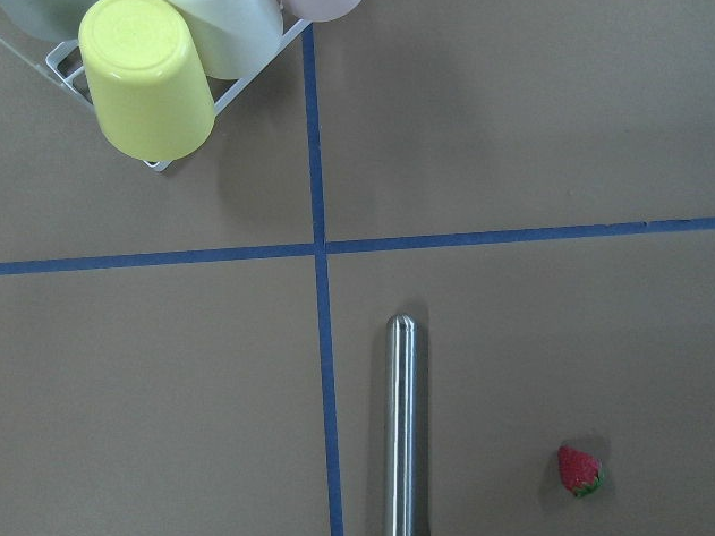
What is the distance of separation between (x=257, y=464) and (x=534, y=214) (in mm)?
299

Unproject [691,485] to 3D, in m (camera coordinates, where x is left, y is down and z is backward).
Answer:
(-0.263, 0.171, -0.410)

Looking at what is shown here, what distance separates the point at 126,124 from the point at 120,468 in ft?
0.886

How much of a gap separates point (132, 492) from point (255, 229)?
0.755 feet

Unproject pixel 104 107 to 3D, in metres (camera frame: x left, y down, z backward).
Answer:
(0.148, -0.094, -0.308)

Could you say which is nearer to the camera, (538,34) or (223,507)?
(223,507)

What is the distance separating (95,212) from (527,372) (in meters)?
0.374

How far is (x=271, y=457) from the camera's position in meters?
0.416

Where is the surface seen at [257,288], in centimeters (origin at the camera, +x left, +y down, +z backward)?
(8.1, 1.7, -42.7)

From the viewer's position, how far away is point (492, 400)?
0.418m

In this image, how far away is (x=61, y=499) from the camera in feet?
1.363

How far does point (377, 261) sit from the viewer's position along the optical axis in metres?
0.428

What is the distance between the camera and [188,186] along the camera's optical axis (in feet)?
1.428

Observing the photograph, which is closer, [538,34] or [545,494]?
[545,494]

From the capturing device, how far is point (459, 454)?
414 millimetres

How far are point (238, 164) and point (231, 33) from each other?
0.132 m

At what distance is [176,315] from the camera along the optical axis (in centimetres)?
42.6

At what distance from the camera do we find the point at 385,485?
40.2 centimetres

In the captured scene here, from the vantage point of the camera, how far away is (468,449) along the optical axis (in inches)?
16.32

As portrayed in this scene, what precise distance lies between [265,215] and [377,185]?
0.095m
